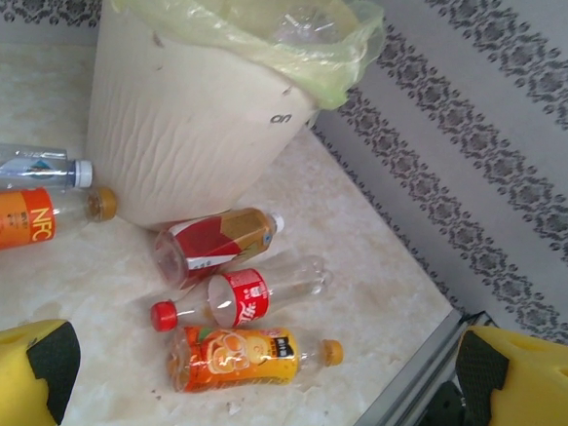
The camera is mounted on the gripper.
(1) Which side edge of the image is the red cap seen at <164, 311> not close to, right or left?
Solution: Right
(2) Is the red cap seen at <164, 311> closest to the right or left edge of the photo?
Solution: Left
